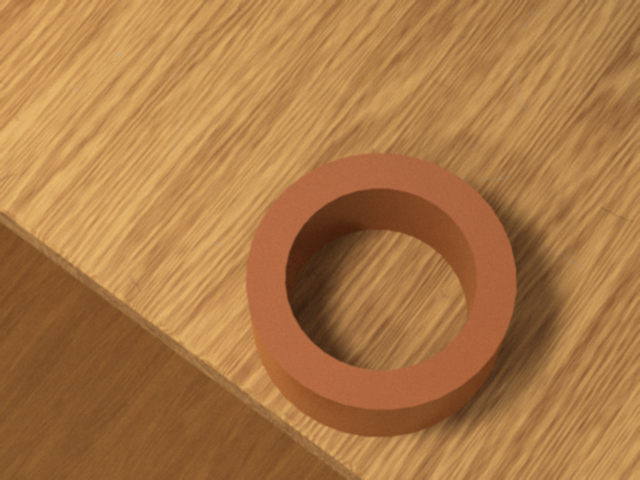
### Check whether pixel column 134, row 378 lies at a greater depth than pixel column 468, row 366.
Yep

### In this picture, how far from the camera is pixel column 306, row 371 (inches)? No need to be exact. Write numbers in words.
Twenty-four inches

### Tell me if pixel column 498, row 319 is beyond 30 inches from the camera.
Nope

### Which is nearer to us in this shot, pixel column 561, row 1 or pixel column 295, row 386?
Pixel column 295, row 386

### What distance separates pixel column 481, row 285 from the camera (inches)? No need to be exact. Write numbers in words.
Twenty-four inches

